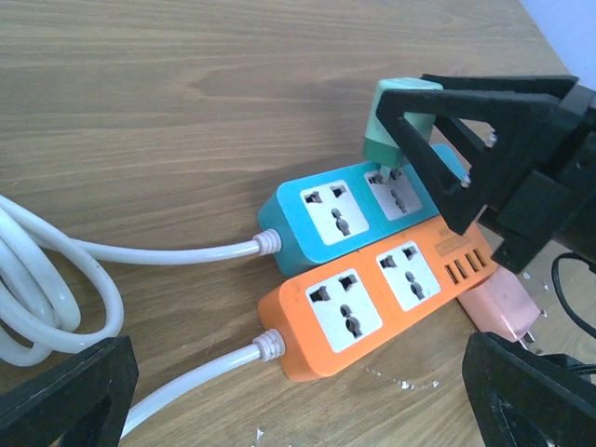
Q: Does a 9.8 centimetres opening suffice to grasp the orange power strip at pixel (340,309) across its width?
A: yep
Q: Quick check: how far is the teal power strip at pixel (326,214) from the orange power strip at pixel (340,309), in cm?
A: 5.1 centimetres
Q: In this picture, how far from the camera is the orange power strip at pixel (340,309), in cm?
A: 18.3 centimetres
Q: What's the distance to the teal power strip at pixel (326,214) from the camera position, in cm?
A: 19.8 centimetres
